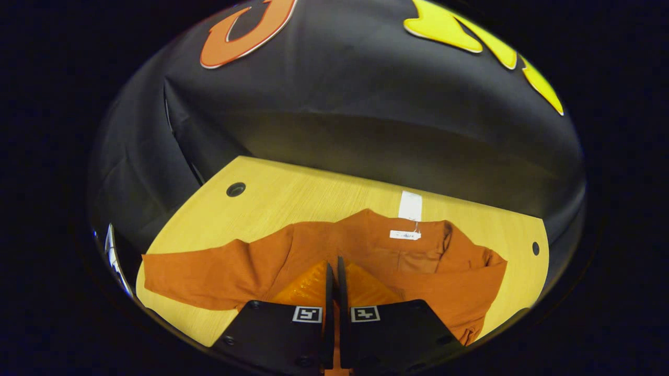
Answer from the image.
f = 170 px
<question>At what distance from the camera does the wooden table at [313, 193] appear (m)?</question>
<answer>0.360 m</answer>
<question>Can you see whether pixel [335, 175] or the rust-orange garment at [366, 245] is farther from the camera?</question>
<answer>pixel [335, 175]</answer>
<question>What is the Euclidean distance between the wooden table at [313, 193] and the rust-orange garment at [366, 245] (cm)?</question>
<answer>17.2 cm</answer>
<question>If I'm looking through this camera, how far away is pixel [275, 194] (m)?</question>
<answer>0.359 m</answer>
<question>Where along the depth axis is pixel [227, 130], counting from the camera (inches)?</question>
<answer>14.2 in</answer>
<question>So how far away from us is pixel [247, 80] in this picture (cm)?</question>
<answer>20.9 cm</answer>
